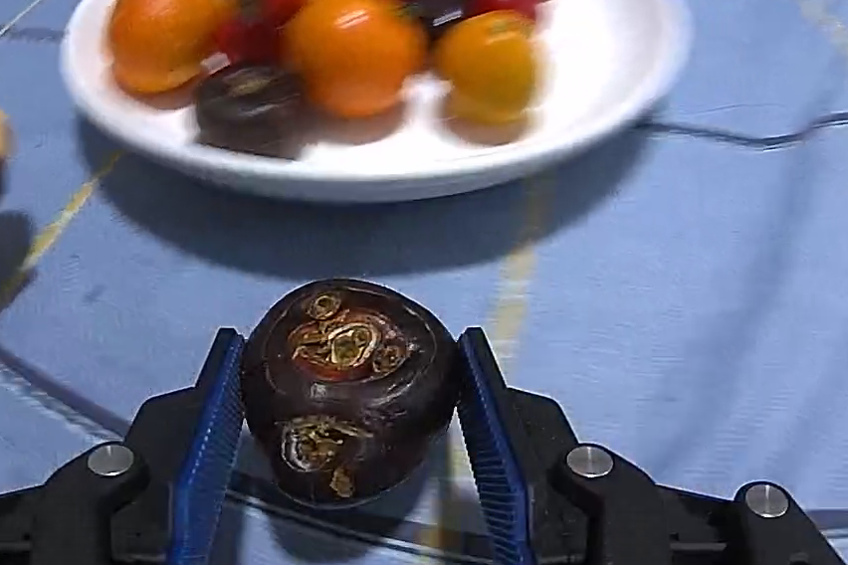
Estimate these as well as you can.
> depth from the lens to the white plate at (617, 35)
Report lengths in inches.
The depth is 9.3 in.
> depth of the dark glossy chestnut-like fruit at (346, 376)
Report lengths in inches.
The depth is 4.2 in.
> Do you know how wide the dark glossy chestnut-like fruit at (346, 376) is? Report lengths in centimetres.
I'd put it at 4.3 cm.
